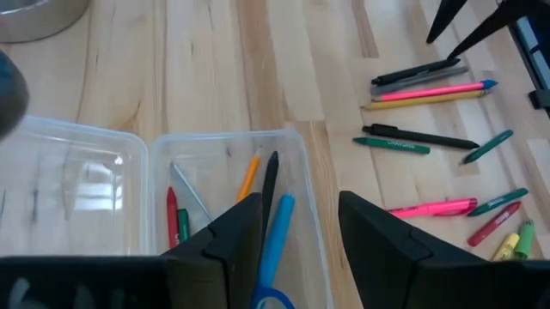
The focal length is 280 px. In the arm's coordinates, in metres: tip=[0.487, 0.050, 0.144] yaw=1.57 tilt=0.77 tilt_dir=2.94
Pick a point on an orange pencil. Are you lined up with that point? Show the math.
Orange pencil: pixel (248, 176)
Going straight down, the gripper lands at: (258, 243)
Error right in the picture: about -0.011 m
Error up in the picture: about 0.057 m
Picture right, in the arm's axes = (cos(yaw), sin(yaw)) = (cos(1.57), sin(1.57)) = (0.001, 1.000)
Picture up, in the arm's axes = (-sin(yaw), cos(yaw)) = (-1.000, 0.001)
Move = error right * picture right + error up * picture up = -0.011 * (0.001, 1.000) + 0.057 * (-1.000, 0.001) = (-0.057, -0.011) m
Target = tip + move = (0.487, 0.050) + (-0.057, -0.011) = (0.430, 0.039) m
Distance to move = sqrt((-0.057)^2 + (-0.011)^2) = 0.058 m
Lined up (within 0.02 m)? 0.058 >= 0.02, so no
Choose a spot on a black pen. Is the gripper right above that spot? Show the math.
Black pen: pixel (269, 184)
Going straight down, the gripper lands at: (258, 243)
Error right in the picture: about 0.008 m
Error up in the picture: about 0.050 m
Picture right, in the arm's axes = (cos(yaw), sin(yaw)) = (cos(1.57), sin(1.57)) = (0.001, 1.000)
Picture up, in the arm's axes = (-sin(yaw), cos(yaw)) = (-1.000, 0.001)
Move = error right * picture right + error up * picture up = 0.008 * (0.001, 1.000) + 0.050 * (-1.000, 0.001) = (-0.050, 0.008) m
Target = tip + move = (0.487, 0.050) + (-0.050, 0.008) = (0.437, 0.058) m
Distance to move = sqrt((-0.050)^2 + 0.008^2) = 0.051 m
Lined up (within 0.02 m)? 0.051 >= 0.02, so no
